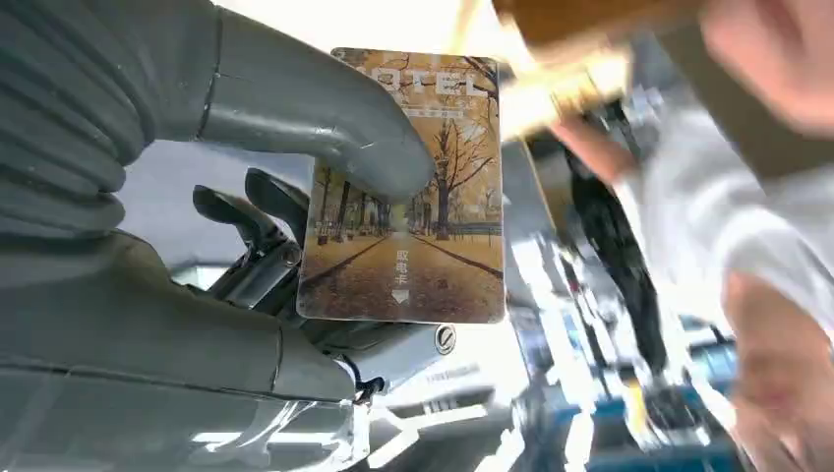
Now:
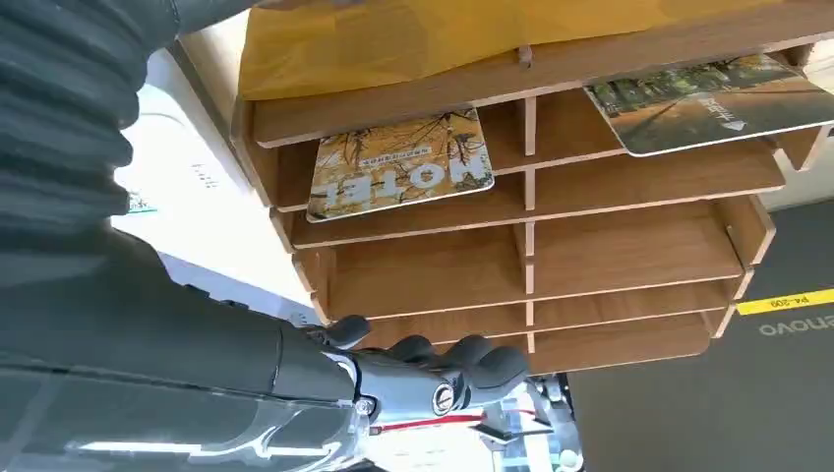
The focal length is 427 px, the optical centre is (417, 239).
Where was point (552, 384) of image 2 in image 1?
[581, 241]
